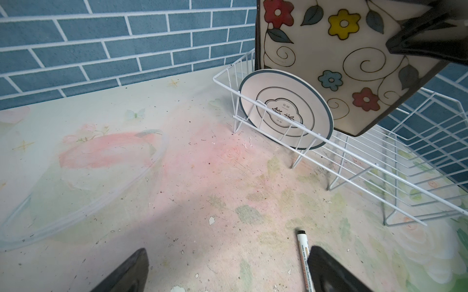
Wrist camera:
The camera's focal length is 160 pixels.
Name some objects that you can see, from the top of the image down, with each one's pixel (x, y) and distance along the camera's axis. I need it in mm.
1. floral square plate: [338, 47], 221 mm
2. white plate: [284, 93], 267 mm

